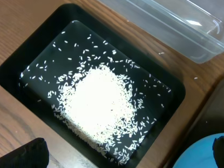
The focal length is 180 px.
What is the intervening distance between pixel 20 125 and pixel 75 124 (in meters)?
0.096

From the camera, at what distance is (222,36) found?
0.329 m

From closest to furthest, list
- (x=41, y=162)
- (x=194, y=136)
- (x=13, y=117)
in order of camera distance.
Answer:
1. (x=41, y=162)
2. (x=194, y=136)
3. (x=13, y=117)

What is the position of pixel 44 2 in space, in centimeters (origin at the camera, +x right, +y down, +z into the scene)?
(-13.8, -16.7, 37.4)

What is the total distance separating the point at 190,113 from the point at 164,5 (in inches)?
9.01

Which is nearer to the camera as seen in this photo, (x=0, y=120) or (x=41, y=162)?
(x=41, y=162)

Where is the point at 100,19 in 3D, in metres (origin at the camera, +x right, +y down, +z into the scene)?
(-0.023, -0.130, 0.359)

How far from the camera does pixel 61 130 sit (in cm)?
30.7

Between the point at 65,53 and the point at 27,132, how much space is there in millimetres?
156

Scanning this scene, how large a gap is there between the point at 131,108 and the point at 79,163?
0.128 meters

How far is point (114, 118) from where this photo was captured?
31.2 cm

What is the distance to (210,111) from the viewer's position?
30.4 cm

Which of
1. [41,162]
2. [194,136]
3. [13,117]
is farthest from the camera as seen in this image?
[13,117]

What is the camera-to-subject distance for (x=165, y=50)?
1.105 ft

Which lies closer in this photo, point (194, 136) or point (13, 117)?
point (194, 136)

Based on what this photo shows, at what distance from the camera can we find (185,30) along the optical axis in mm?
262

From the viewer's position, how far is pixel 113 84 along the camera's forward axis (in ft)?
1.069

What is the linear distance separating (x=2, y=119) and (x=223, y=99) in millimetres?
401

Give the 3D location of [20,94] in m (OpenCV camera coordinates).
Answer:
(-0.162, 0.019, 0.328)

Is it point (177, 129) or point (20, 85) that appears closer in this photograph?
point (177, 129)

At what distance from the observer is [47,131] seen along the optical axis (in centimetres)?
31.7

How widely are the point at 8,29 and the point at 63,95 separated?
17.7cm

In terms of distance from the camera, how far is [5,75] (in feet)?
1.027
